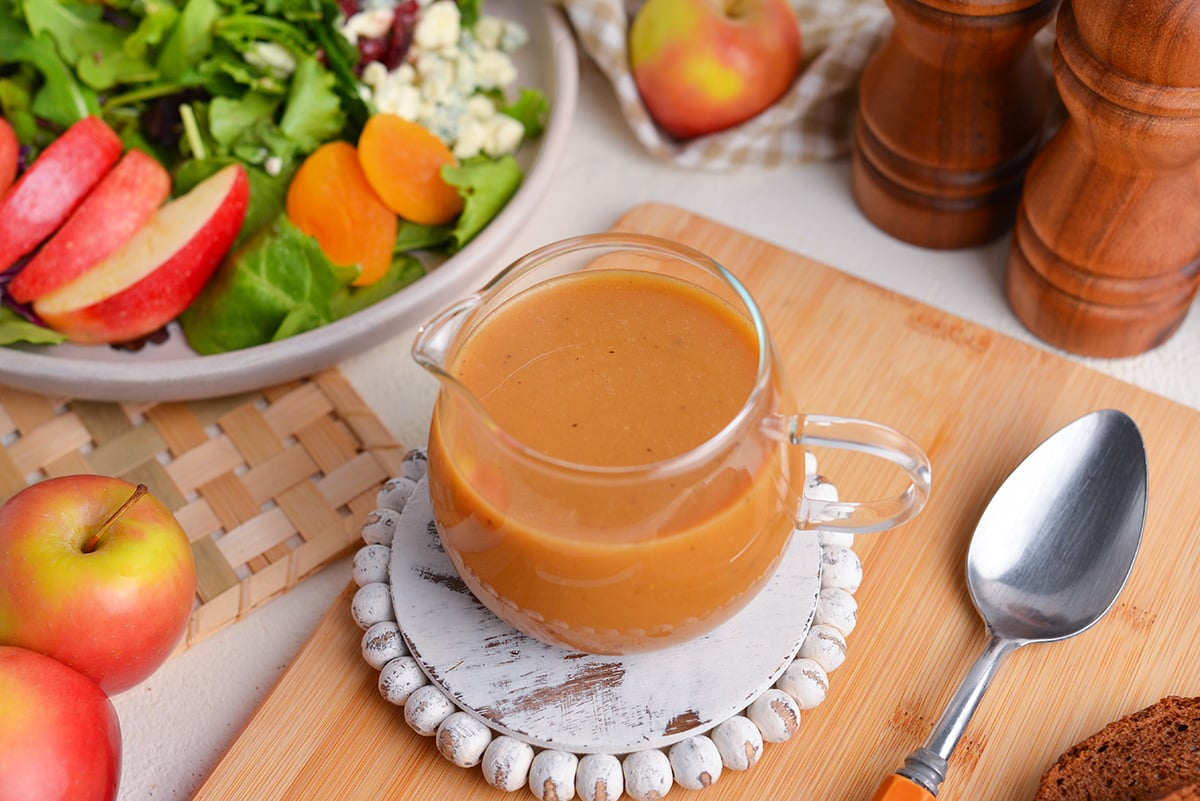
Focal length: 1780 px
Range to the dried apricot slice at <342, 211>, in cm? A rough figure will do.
52
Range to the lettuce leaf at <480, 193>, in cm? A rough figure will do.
51
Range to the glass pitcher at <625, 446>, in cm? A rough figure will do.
38
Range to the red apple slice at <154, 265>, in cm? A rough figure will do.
50
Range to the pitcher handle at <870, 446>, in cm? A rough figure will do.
38
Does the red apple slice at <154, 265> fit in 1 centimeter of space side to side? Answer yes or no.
No
